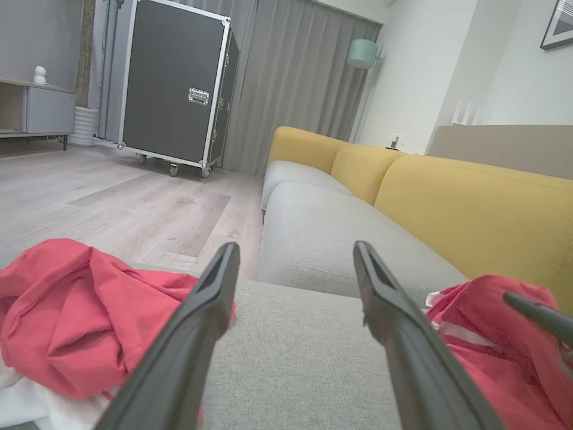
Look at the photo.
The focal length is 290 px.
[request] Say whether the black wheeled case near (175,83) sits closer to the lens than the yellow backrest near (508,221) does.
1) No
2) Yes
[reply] 1
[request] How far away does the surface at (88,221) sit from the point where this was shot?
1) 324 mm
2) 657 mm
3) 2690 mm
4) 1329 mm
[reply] 4
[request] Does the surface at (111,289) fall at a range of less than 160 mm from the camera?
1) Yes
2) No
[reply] 2
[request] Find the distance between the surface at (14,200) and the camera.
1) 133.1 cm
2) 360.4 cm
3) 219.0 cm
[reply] 1
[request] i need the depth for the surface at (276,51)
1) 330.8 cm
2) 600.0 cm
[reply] 1
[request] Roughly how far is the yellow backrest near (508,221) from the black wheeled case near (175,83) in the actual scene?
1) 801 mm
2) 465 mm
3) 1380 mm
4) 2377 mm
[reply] 4
